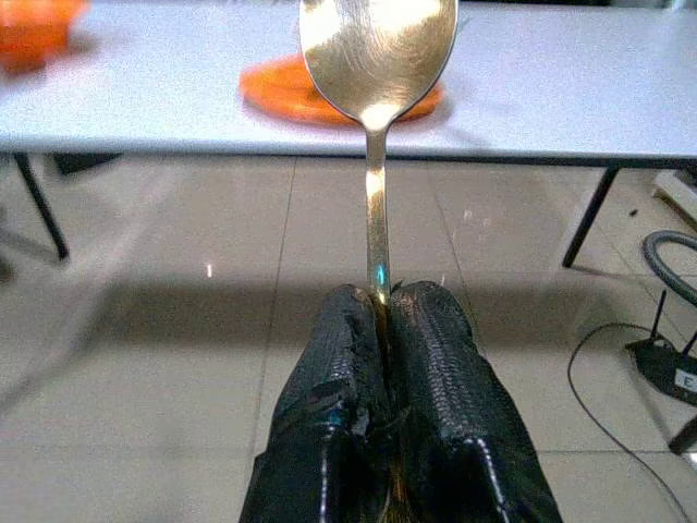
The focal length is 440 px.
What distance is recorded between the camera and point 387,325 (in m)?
0.090

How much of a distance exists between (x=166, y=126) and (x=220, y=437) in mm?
657

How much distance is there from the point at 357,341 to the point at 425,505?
25 mm

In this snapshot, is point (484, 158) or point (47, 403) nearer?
point (484, 158)

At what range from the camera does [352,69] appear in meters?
0.121

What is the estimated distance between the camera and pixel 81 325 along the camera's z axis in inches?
40.83

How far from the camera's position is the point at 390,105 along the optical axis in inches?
4.74

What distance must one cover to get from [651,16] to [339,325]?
1.095 m

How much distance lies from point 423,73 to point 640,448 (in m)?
1.061

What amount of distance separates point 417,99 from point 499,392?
83mm

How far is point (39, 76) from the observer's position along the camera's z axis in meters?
0.491

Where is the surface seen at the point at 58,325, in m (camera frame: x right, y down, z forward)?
(-0.685, 0.162, 1.036)

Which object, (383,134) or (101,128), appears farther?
(101,128)

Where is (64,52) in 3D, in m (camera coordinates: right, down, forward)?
(-0.356, -0.256, 0.552)

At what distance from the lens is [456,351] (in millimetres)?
70

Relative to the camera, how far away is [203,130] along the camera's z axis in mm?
411

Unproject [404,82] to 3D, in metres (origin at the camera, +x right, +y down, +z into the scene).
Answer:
(0.015, -0.047, 0.120)

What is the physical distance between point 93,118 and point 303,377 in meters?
0.455

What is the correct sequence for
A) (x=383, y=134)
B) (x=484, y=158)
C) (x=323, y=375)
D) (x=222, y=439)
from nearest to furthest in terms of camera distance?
(x=323, y=375), (x=383, y=134), (x=484, y=158), (x=222, y=439)

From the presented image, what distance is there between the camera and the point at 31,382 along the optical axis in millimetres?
928

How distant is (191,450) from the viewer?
842mm

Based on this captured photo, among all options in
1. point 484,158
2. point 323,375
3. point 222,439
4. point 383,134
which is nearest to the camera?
point 323,375

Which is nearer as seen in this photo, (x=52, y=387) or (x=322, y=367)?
(x=322, y=367)
